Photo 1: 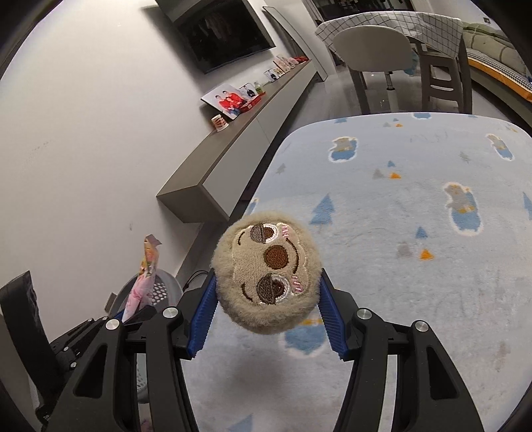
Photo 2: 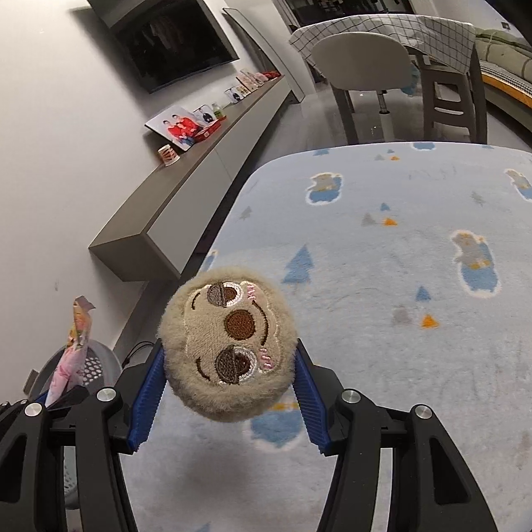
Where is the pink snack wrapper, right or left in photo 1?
left

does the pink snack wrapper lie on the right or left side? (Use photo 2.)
left

